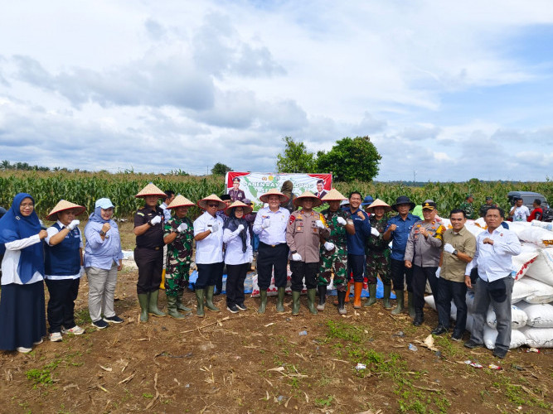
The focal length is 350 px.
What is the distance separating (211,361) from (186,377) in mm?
436

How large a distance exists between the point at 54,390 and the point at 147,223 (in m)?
2.34

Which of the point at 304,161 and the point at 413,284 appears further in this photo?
the point at 304,161

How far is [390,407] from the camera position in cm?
374

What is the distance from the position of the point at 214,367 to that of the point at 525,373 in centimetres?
404

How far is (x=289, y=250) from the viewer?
614 cm

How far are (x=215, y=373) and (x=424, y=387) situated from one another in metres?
2.51

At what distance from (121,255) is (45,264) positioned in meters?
1.02

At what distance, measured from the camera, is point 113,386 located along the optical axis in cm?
402

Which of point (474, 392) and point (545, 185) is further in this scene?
point (545, 185)

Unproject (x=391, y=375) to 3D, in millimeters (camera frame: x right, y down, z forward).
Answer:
(1450, 2123, 4341)

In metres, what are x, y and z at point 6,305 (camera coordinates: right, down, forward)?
(-3.49, 1.27, 4.47)

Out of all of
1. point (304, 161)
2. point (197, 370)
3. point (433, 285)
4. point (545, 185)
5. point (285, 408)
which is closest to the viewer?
point (285, 408)

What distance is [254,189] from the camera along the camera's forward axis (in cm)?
1229

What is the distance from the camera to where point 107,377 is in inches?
164

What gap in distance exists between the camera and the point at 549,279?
17.0 ft

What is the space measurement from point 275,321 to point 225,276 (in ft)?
8.22

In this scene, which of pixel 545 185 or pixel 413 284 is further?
pixel 545 185

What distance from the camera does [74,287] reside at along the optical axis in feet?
16.9

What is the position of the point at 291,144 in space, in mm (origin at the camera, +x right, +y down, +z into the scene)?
(1356, -5653, 31218)

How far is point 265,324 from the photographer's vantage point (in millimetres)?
5801

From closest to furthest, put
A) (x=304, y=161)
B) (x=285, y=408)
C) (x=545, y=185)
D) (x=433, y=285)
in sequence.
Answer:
(x=285, y=408), (x=433, y=285), (x=545, y=185), (x=304, y=161)

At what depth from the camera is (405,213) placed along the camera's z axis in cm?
612
